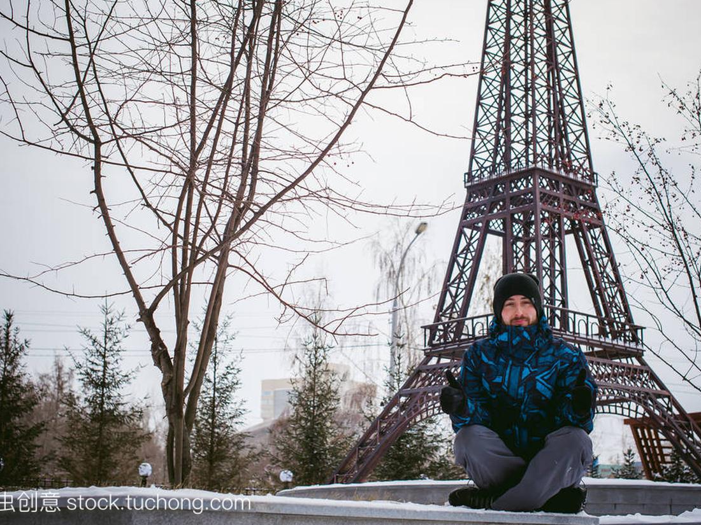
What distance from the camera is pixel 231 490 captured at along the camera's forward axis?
605 inches

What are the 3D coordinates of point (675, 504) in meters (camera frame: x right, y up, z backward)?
(5.16, -3.85, -11.54)

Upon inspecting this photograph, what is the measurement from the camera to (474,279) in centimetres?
1928

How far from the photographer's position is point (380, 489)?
1158 cm

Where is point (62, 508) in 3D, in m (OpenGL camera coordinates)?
(-0.97, -0.83, -2.51)

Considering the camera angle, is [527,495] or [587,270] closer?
[527,495]

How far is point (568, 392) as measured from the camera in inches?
140

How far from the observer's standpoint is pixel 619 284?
1924 centimetres

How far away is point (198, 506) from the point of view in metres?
2.50

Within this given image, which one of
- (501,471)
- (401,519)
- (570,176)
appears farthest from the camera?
(570,176)

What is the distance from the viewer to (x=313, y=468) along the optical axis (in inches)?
832

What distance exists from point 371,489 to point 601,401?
746 centimetres

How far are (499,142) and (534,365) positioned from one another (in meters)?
17.3

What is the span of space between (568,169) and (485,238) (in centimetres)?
295

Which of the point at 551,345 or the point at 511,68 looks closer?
the point at 551,345

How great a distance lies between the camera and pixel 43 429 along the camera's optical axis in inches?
838

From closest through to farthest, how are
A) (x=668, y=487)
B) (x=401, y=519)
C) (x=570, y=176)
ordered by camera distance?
(x=401, y=519) → (x=668, y=487) → (x=570, y=176)

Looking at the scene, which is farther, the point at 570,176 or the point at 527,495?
the point at 570,176

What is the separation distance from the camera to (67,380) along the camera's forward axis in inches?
1194

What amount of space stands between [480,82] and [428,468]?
37.9ft

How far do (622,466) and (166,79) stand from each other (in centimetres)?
2334

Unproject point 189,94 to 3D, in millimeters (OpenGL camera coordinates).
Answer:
(-879, 920, -4033)

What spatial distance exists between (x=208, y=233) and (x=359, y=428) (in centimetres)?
2593
